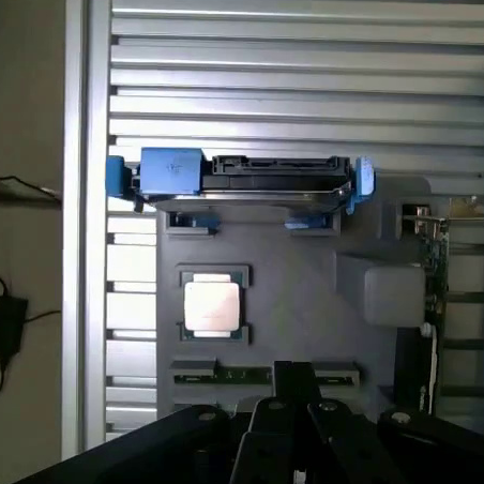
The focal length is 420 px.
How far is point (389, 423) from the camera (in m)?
0.100
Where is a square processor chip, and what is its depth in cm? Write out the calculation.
Position in the image: (212, 307)
Edge pixels: (184, 309), (240, 309)
Apparent size = 240 − 184 = 56 px
Actual size ≈ 4.3 cm
Distance from the camera = focal length × actual size / apparent size = 420 × 4.3 / 56 = 32.2 cm
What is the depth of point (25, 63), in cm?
116.9
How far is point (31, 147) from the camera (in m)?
1.179
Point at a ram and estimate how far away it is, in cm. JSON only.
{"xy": [222, 373], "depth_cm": 33.4}
